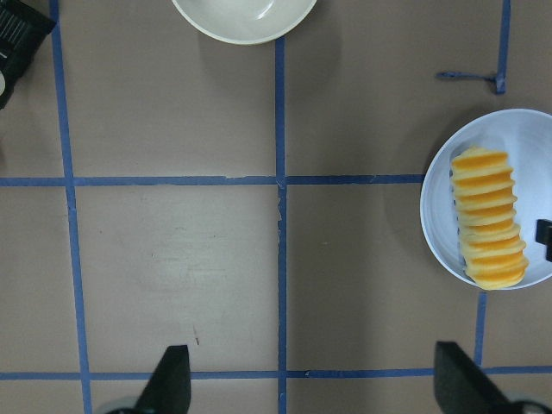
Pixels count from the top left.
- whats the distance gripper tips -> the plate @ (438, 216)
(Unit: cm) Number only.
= 34.7
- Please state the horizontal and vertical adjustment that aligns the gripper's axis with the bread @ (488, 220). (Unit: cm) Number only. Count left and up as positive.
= [-20.6, 1.5]
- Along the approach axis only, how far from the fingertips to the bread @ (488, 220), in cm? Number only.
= 26.5
